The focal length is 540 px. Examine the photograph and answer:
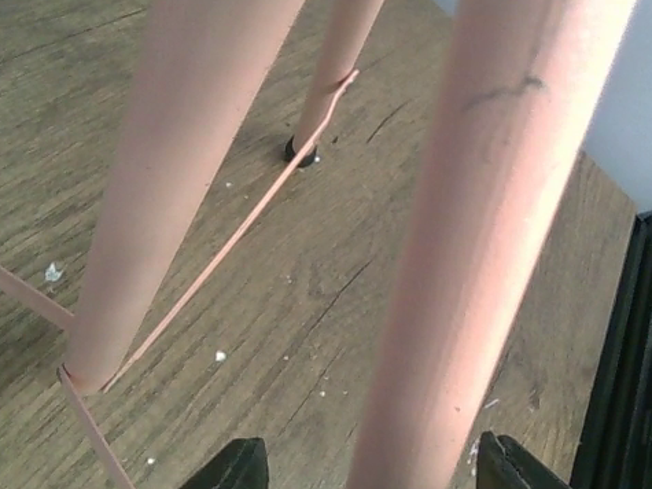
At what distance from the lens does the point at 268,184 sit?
34.0cm

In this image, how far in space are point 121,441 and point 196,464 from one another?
3.4cm

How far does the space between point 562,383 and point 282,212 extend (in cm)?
23.5

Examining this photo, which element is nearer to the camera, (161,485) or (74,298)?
(161,485)

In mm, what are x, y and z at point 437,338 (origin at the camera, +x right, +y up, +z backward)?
(13, -11, -62)

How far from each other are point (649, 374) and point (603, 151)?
0.908ft

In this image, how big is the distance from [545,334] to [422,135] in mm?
183

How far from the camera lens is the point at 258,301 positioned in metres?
0.297

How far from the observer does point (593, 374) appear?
1.294 ft

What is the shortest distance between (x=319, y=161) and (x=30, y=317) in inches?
7.76

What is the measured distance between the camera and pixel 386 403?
0.069 meters

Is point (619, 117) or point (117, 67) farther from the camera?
point (619, 117)

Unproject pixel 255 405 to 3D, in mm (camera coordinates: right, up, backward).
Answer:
(-35, -80, -268)

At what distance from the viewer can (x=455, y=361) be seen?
63mm

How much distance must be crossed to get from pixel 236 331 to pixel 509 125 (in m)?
0.247

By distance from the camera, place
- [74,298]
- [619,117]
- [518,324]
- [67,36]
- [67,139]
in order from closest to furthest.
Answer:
[74,298] < [67,139] < [67,36] < [518,324] < [619,117]

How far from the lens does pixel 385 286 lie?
1.120 feet

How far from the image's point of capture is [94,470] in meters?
0.225

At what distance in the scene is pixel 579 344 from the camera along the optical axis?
403 millimetres

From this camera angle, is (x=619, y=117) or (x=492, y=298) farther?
(x=619, y=117)

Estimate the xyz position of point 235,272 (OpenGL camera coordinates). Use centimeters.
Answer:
(-4.9, -1.6, -29.9)

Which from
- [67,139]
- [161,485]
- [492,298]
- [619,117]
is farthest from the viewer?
[619,117]

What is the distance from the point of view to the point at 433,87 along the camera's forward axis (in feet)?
1.553
